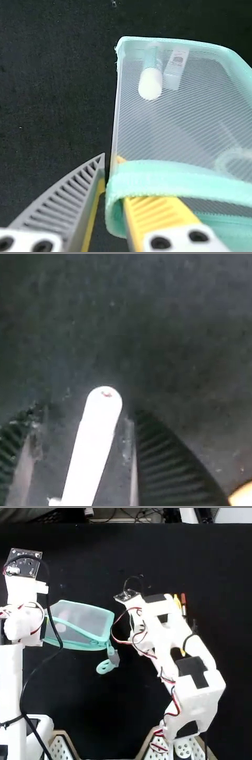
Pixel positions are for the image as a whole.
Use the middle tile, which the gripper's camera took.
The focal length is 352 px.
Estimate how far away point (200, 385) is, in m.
0.114
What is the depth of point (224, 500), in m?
0.087
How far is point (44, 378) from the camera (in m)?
0.119
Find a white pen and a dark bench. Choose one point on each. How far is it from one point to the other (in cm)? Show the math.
White pen: at (89, 454), depth ≈ 13.9 cm
Dark bench: at (141, 279), depth ≈ 9.6 cm
Gap across the image ≈ 6.0 cm
Depth gap = 13.9 − 9.6 = 4.3 cm
Straight-line distance = √(gap across the image² + depth gap²) = √(6.0² + 4.3²) = 7.4 cm
